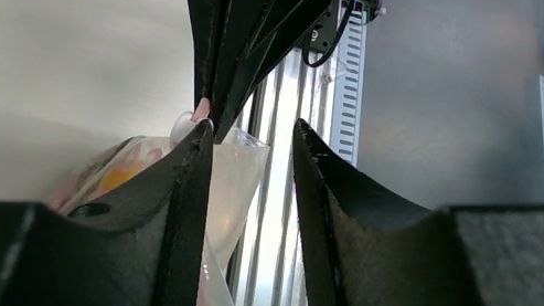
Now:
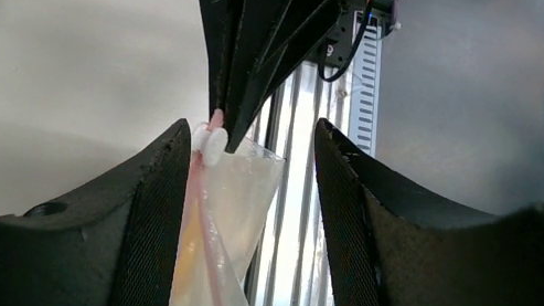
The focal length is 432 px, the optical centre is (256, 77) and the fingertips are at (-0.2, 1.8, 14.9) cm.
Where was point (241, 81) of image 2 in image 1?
[230, 68]
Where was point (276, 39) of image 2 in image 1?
[267, 23]
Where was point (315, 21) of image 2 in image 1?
[307, 5]
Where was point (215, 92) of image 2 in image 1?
[201, 79]
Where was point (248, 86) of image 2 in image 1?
[237, 74]
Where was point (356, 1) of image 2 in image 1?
out of view
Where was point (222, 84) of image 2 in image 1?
[209, 71]
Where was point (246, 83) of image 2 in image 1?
[235, 70]
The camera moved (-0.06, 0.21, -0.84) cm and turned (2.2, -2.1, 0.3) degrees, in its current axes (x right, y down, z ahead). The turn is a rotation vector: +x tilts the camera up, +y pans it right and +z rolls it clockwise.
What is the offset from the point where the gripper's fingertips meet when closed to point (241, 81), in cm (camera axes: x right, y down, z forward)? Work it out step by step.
Same point in image 1: (230, 68)
Lens distortion: small
With the camera's turn undone = (230, 68) rotated by (-2.2, 2.1, -0.3) degrees = (246, 85)
Disparity in x = 246 - 241 = 5 px, too small to triangulate
Depth ~ 16.1 cm
Right of the camera = (x - centre x) * depth / focal length = (241 - 256) * 16.1 / 432 = -0.6 cm
Down from the camera = (y - centre y) * depth / focal length = (81 - 77) * 16.1 / 432 = 0.1 cm
Offset = (right, down, depth) - fingertips = (-0.6, 0.1, 16.1) - (-0.2, 1.8, 14.9) = (-0.4, -1.7, 1.2) cm
Between the fingers? no
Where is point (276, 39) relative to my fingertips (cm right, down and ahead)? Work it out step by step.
Same point in image 1: (267, 23)
Lens distortion: small
With the camera's turn undone = (267, 23) rotated by (-2.2, 2.1, -0.3) degrees = (283, 40)
Disparity in x = 283 - 276 = 7 px, too small to triangulate
Depth ~ 15.3 cm
Right of the camera = (x - centre x) * depth / focal length = (276 - 256) * 15.3 / 432 = 0.7 cm
Down from the camera = (y - centre y) * depth / focal length = (39 - 77) * 15.3 / 432 = -1.3 cm
Offset = (right, down, depth) - fingertips = (0.7, -1.3, 15.3) - (-0.2, 1.8, 14.9) = (0.9, -3.1, 0.4) cm
Between the fingers? no
